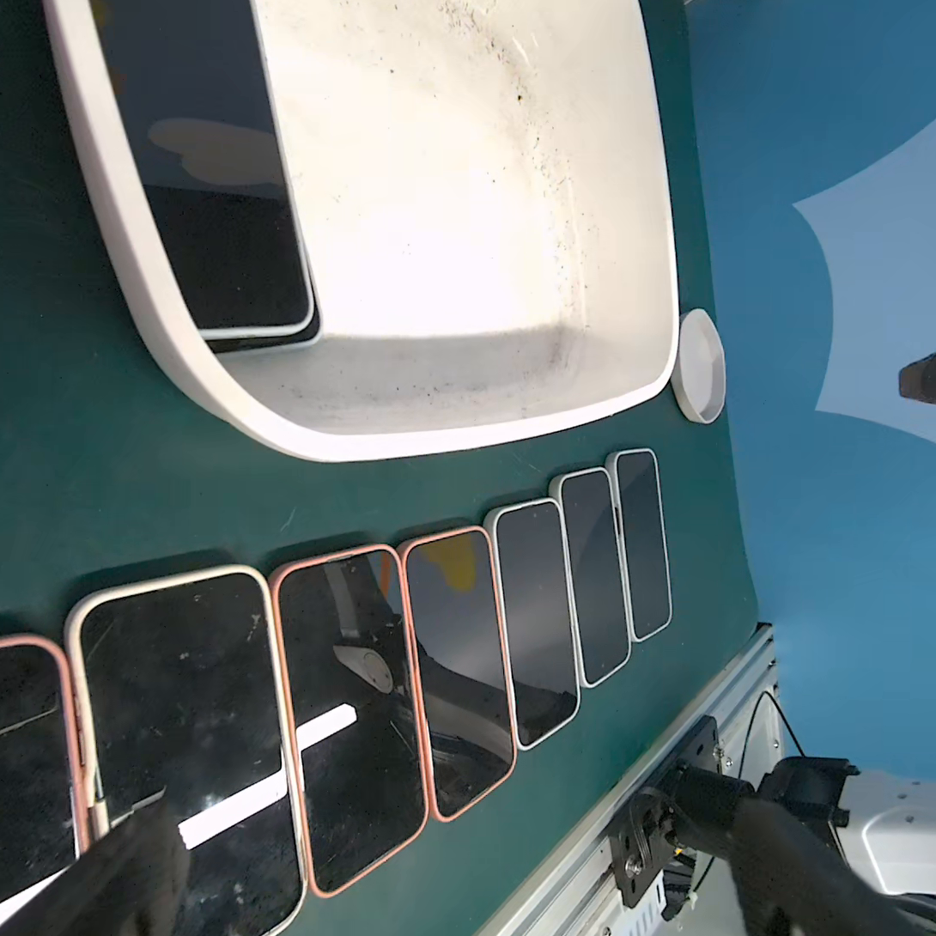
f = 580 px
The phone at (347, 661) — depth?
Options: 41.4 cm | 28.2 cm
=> 28.2 cm
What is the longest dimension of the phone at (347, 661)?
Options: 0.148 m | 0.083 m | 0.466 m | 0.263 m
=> 0.148 m
